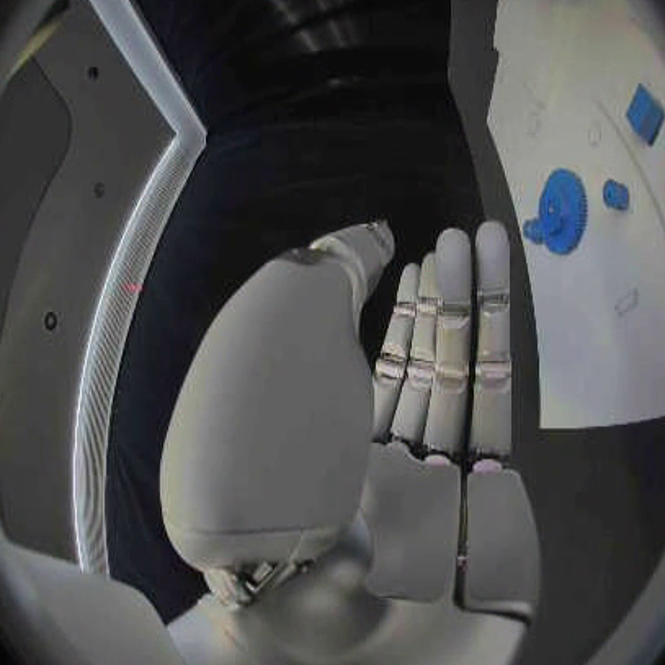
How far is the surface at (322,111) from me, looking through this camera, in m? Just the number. 0.981
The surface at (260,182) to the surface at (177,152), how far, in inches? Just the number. 40.6
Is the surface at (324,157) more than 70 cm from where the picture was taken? Yes
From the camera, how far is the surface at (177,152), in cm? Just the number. 127.2
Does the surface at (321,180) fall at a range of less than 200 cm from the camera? Yes
